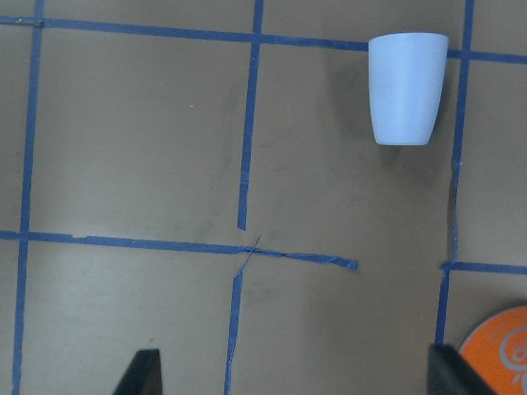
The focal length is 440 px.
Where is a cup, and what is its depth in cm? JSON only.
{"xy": [406, 61], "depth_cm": 42.5}
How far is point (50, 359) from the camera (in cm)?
50.2
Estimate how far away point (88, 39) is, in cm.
48.4
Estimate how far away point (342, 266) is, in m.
0.503
